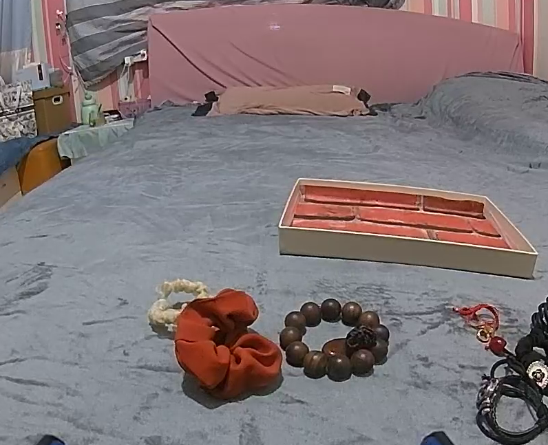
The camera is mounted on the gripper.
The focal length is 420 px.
**What's the depth to the surface at (481, 87), in centimetres?**
The camera is 171 cm from the surface at (481, 87).

**The surface at (5, 346) further away than the surface at (396, 42)?**
no

**Guess how far the surface at (482, 0) is from the lens. Answer in centimetres.**
Somewhere near 195 cm.

**How much is the distance from the surface at (115, 36) to the surface at (482, 0), in centimetres?**
Looks like 199 cm.

**Tell me the distance from the camera to the surface at (129, 16). Answer in centimetres.**
Around 199 cm.

**what's the real distance the surface at (396, 42) to the surface at (129, 16)
Answer in centimetres.**
I'd say 136 cm.

**How far does the surface at (309, 8) lie from the point of view of this shot, in centimetres?**
It's roughly 197 cm from the lens.

**I'm wondering how far the surface at (5, 346) is from the surface at (481, 87). Answer in centimetres.**
Approximately 198 cm.

